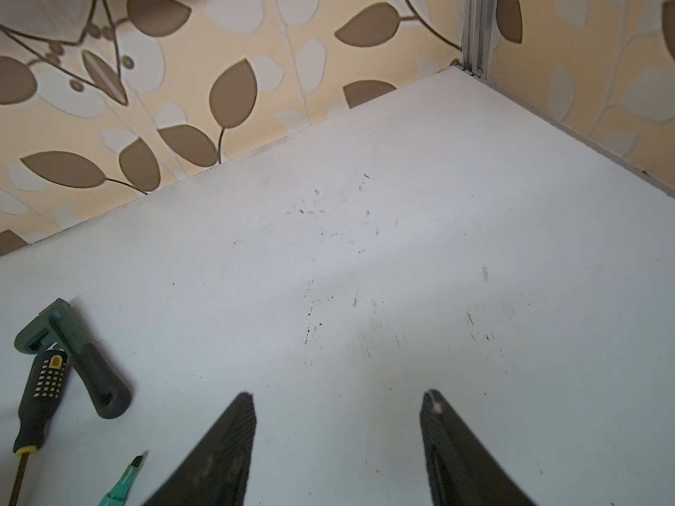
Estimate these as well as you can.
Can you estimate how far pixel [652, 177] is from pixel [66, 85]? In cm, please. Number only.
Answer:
79.3
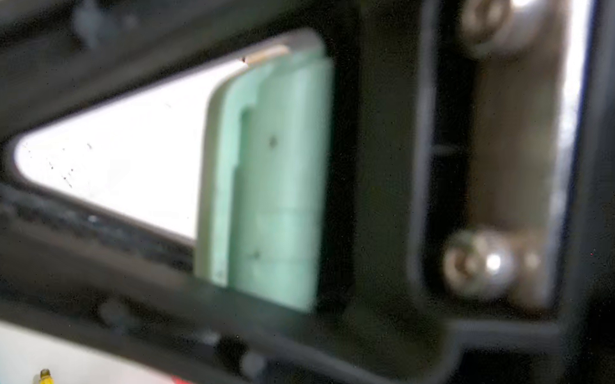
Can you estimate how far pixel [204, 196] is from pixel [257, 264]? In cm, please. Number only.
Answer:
1.1
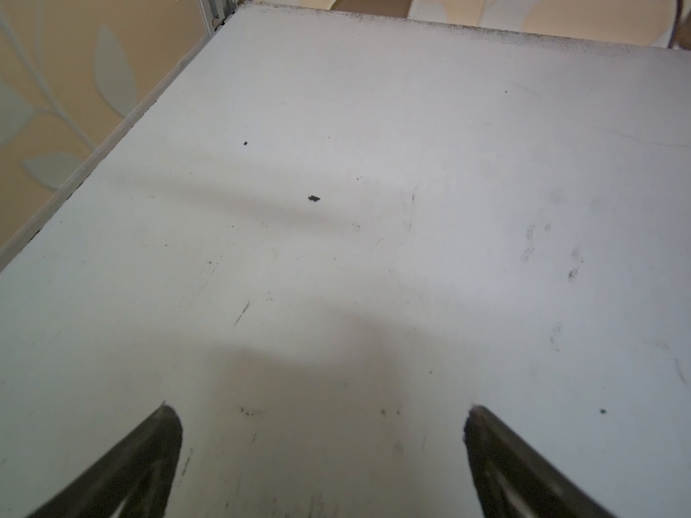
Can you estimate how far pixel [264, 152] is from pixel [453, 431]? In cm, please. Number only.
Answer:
19.3
